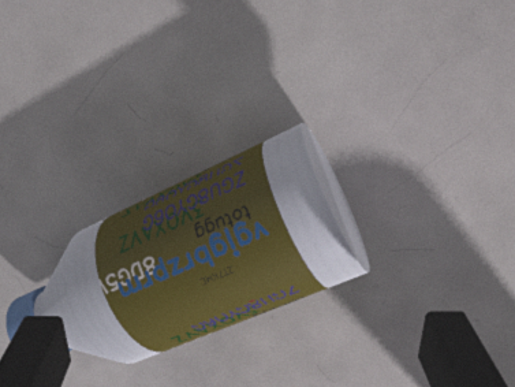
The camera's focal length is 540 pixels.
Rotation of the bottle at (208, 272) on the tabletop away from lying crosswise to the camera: 27°
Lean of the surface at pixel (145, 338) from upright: 64°
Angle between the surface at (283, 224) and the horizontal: 13°
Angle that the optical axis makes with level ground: 72°
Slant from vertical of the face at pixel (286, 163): 39°
